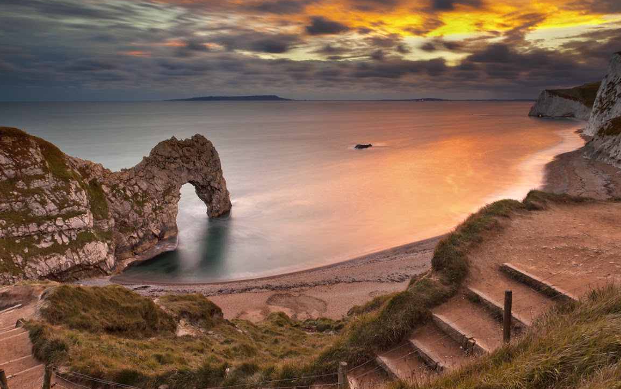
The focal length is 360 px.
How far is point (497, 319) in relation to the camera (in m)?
8.76

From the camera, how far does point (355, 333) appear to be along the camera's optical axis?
31.3 ft

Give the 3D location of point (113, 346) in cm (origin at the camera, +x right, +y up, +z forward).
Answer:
(-628, -485, 1123)

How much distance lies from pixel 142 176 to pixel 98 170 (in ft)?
14.4

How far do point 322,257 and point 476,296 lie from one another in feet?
91.0

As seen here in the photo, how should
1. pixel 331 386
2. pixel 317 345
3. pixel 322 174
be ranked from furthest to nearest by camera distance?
pixel 322 174 > pixel 317 345 > pixel 331 386

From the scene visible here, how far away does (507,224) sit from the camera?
14340 millimetres

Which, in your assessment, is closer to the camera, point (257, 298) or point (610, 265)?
point (610, 265)

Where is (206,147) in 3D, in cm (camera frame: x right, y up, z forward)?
(-1362, 603, 4696)

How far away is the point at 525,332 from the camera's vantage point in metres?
6.37

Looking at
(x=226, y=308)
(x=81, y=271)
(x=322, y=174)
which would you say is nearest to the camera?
(x=226, y=308)

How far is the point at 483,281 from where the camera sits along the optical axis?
10.4 metres

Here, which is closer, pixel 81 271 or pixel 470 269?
pixel 470 269

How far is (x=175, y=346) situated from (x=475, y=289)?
34.2 feet

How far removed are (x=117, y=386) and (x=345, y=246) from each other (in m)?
31.4

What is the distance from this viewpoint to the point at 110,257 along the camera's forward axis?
3313 cm

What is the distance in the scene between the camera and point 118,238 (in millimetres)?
35940

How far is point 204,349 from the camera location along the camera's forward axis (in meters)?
13.3

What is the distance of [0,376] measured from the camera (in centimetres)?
647

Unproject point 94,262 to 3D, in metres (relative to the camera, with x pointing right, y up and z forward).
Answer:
(-19.15, -6.06, 31.45)

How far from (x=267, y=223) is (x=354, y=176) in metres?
29.6

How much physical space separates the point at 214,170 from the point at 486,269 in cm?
4074
